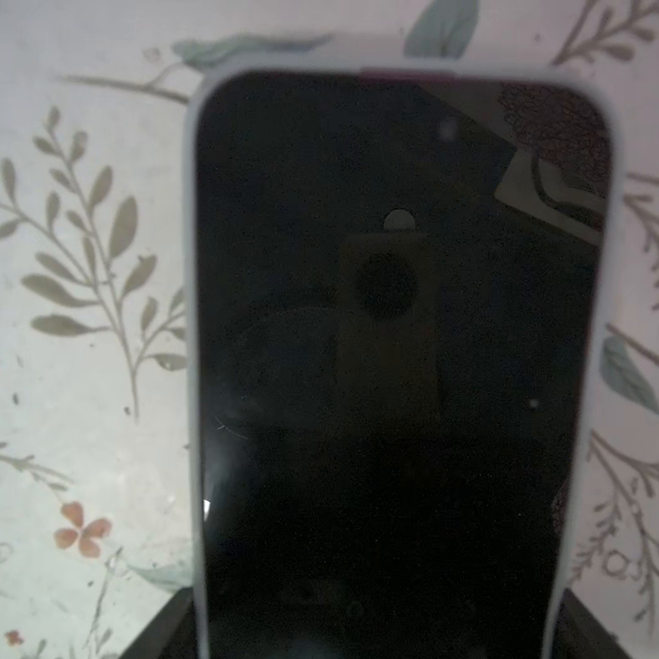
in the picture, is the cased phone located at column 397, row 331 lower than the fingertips no
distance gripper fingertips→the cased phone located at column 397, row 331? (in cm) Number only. 5.9
